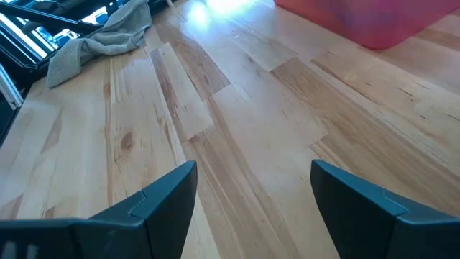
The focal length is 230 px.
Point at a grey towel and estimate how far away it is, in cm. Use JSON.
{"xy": [118, 37], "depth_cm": 52.8}
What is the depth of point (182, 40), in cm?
44.1
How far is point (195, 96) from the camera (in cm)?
30.9
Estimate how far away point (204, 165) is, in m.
0.229
